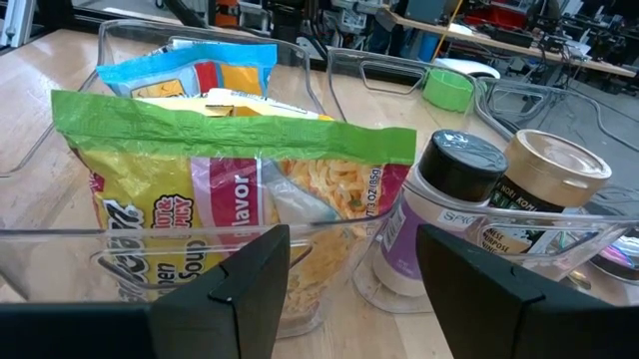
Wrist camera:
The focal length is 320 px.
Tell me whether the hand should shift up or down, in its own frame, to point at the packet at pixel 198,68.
up
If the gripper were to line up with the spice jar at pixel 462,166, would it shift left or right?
right
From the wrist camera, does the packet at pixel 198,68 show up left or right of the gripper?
left
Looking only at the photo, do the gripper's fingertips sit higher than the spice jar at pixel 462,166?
no
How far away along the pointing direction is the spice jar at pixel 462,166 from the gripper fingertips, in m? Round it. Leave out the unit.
0.07
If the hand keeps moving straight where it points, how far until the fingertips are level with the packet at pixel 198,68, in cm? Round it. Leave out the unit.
15
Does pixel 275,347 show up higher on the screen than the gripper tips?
no
